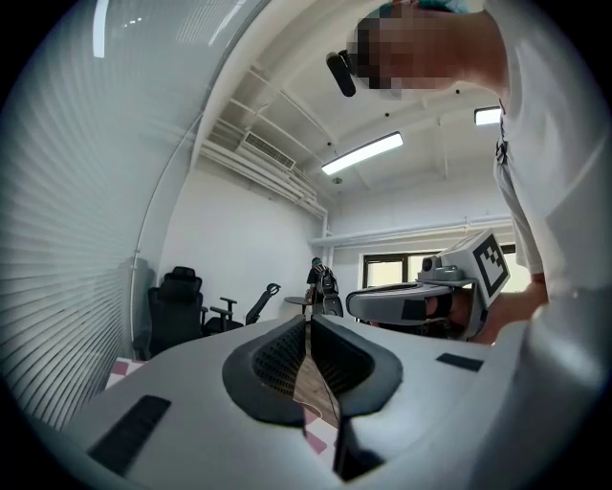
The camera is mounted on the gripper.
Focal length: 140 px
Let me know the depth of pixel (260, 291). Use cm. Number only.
238.3
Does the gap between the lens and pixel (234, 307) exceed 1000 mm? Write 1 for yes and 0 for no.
1
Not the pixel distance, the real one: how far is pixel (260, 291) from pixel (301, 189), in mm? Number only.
2038
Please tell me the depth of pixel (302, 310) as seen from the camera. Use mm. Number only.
2886
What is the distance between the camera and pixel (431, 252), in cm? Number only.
219.8
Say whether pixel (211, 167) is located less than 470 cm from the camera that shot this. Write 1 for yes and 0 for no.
1
